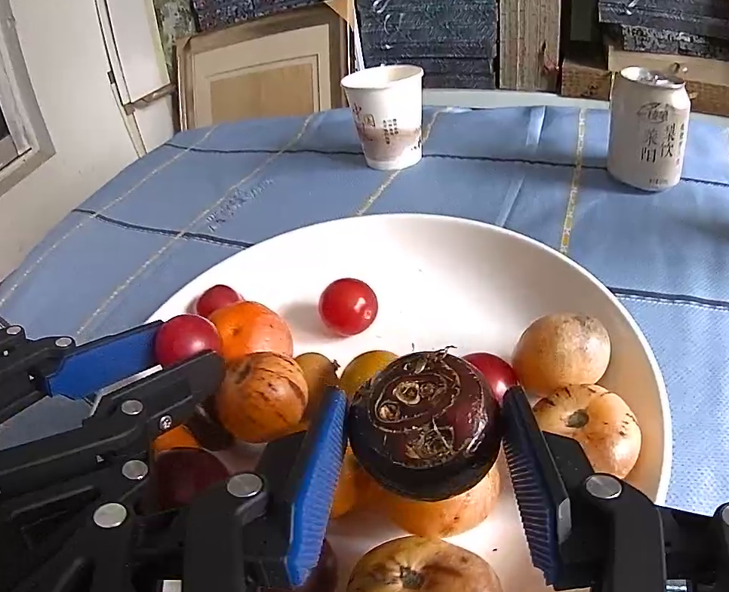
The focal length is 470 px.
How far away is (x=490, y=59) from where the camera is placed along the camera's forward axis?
1.095 m

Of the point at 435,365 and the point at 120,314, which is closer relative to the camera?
the point at 435,365

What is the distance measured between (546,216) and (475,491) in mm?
232

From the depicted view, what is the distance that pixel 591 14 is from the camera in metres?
0.959

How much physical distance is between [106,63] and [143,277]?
4.090 feet

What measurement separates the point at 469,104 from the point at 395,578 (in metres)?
1.259

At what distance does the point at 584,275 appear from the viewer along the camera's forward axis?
0.207m

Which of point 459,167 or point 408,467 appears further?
point 459,167

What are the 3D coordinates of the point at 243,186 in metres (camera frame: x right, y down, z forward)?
(-0.122, -0.106, 0.441)

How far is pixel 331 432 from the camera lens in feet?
0.339

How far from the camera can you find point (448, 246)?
262 millimetres

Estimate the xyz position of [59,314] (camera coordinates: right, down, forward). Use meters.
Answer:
(-0.261, 0.017, 0.335)

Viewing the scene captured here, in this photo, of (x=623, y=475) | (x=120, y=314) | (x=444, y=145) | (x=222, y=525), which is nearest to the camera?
(x=222, y=525)

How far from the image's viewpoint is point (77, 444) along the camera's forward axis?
10.3 centimetres

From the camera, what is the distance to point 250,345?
20.2 centimetres

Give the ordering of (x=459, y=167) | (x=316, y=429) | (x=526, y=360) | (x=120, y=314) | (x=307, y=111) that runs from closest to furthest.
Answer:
(x=316, y=429) → (x=526, y=360) → (x=120, y=314) → (x=459, y=167) → (x=307, y=111)

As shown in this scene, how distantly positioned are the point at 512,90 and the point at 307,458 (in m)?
1.259

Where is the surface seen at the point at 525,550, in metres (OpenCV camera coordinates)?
(0.055, 0.093, 0.143)

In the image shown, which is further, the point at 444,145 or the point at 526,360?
the point at 444,145

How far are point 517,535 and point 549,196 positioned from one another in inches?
10.22

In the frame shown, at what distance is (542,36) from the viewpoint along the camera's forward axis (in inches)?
39.60

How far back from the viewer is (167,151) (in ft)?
1.872

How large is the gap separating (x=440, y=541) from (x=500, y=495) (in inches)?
1.92
